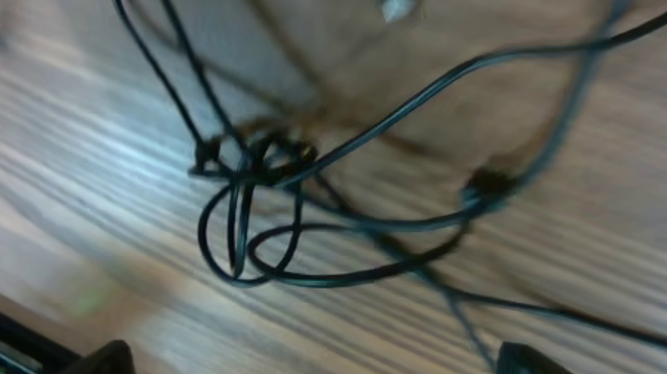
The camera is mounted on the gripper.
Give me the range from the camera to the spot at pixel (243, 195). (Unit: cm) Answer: Roughly 22.6 cm.
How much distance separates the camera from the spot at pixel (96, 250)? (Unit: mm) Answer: Depth: 279 mm.
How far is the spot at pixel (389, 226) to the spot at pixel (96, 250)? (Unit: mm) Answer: About 180 mm apart.
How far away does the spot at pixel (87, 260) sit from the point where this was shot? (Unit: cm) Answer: 28.5 cm.
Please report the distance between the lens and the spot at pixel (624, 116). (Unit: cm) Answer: Maybe 16.3 cm.
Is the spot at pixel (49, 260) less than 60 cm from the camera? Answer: Yes
